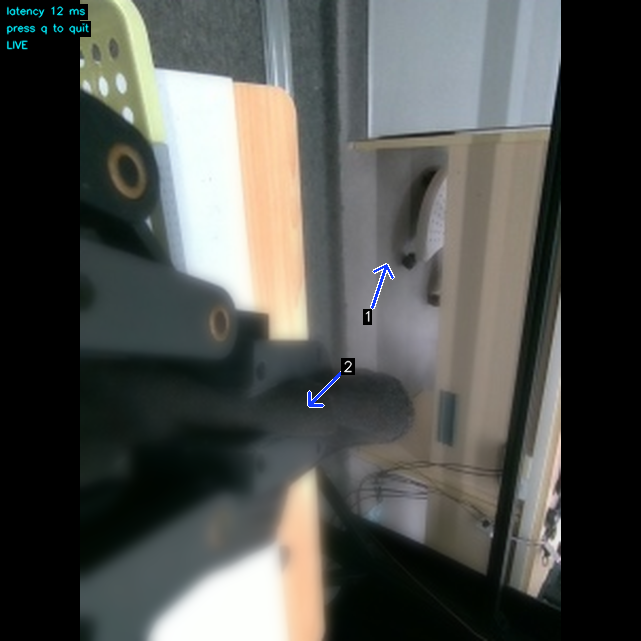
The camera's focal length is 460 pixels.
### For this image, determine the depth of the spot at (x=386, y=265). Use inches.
Approximately 70.5 inches

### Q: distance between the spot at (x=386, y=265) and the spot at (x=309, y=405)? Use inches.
Approximately 68.2 inches

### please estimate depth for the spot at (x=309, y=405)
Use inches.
Approximately 3.6 inches

